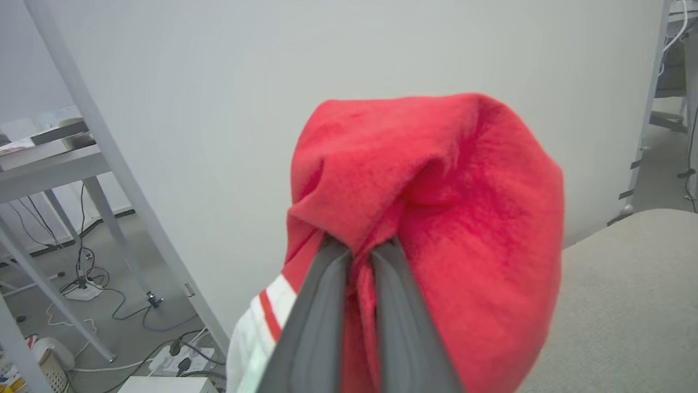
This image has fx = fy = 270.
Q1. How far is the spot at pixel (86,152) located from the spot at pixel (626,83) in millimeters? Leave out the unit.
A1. 1111

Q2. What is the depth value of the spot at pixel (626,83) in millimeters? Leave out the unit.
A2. 560

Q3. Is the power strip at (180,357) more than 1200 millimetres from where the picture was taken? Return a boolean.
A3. false

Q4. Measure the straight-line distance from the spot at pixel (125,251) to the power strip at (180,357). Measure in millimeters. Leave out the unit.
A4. 533

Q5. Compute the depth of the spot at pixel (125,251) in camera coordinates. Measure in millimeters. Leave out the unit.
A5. 1057

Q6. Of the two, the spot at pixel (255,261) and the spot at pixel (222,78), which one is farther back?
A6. spot at pixel (255,261)

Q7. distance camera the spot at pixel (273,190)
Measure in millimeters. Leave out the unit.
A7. 474

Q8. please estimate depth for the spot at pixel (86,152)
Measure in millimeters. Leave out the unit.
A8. 460

